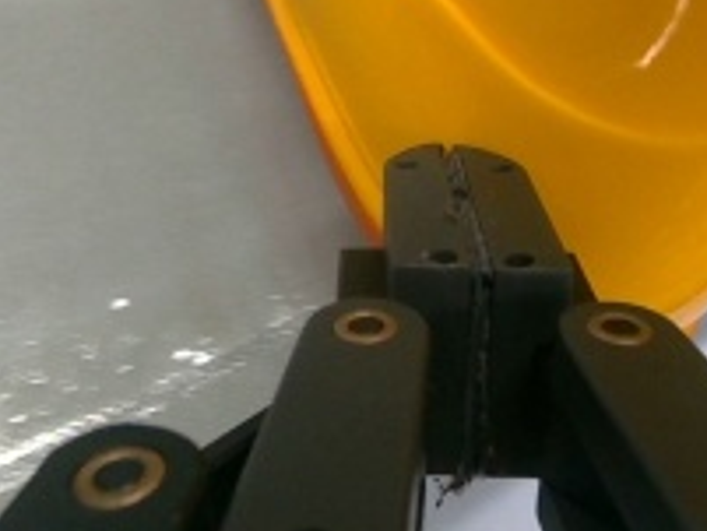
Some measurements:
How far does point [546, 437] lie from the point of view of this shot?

87 mm

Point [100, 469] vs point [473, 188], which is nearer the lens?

point [100, 469]

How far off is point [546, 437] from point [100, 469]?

49 mm

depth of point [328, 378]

70 mm

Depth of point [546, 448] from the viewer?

87 mm

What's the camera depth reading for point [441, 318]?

86 mm

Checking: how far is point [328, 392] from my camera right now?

68 mm

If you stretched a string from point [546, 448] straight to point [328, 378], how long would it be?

32 mm

